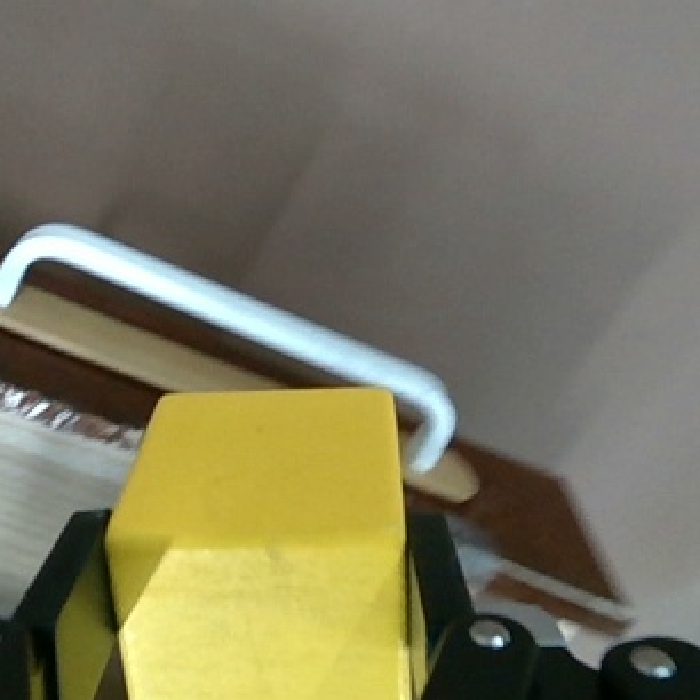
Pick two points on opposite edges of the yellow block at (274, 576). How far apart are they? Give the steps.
Actual span ≈ 4.7 cm
Edge pixels: (112, 585), (407, 570)
Span in pixels = √((407 - 112)² + (585 - 570)²) = 295 px
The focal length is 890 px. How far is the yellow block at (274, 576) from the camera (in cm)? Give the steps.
Depth = focal length × actual span / span in pixels = 890 × 4.7 / 295 = 14.2 cm
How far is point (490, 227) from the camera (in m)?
0.447
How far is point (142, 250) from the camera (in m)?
0.443
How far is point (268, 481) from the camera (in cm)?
15.2
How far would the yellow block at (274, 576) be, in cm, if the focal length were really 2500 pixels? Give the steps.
Depth = focal length × actual span / span in pixels = 2500 × 4.7 / 295 = 39.8 cm
